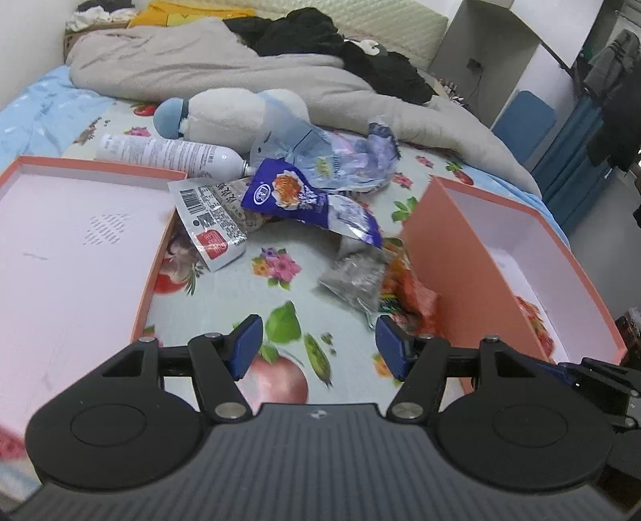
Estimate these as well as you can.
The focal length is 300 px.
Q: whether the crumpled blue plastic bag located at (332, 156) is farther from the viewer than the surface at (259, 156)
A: Yes.
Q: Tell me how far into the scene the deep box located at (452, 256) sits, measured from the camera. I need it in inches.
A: 13.6 in from the camera.
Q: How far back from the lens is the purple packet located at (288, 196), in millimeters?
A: That's 365 mm.
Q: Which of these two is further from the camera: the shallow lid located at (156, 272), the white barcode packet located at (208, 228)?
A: The white barcode packet is the farther one.
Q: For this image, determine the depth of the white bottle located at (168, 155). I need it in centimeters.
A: Roughly 34.1 cm from the viewpoint.
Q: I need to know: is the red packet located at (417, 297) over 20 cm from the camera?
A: Yes.
